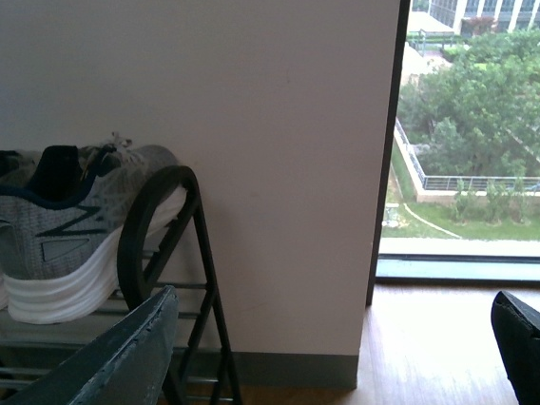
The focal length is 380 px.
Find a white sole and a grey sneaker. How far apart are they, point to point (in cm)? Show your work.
White sole: at (64, 298), depth ≈ 30.3 cm
Grey sneaker: at (62, 221), depth ≈ 29.8 cm
Offset in the image plane ≈ 6.3 cm
Depth offset = 30.3 - 29.8 = 0.5 cm
Straight-line distance = √(offset in the image plane² + depth offset²) = √(6.3² + 0.5²) = 6.3 cm
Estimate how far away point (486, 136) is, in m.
0.883
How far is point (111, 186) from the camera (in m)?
0.326
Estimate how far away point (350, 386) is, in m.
0.795
